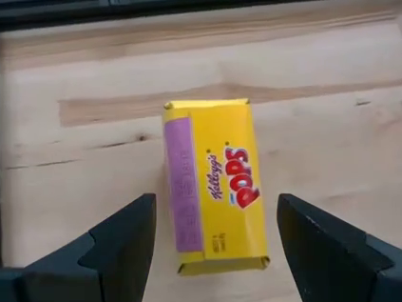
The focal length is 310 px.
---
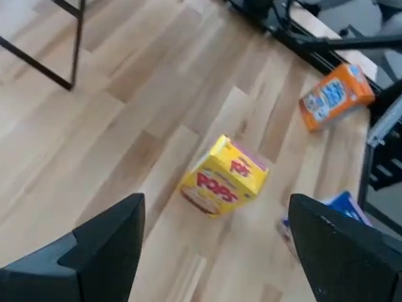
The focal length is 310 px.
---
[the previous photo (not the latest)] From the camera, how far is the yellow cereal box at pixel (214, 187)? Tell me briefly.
5.1 inches.

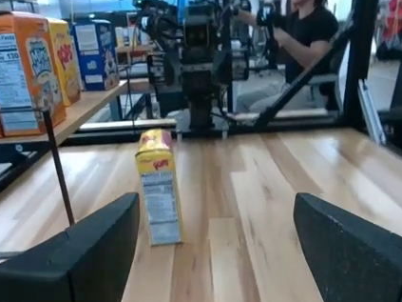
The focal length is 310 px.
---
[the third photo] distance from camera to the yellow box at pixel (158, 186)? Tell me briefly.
Around 13.7 inches.

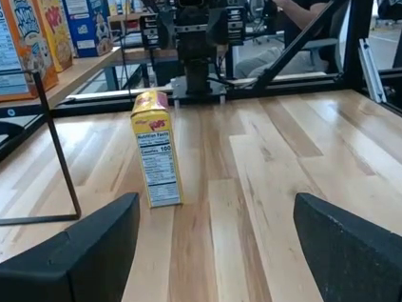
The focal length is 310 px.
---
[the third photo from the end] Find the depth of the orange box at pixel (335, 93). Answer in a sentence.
Its depth is about 21.9 inches.

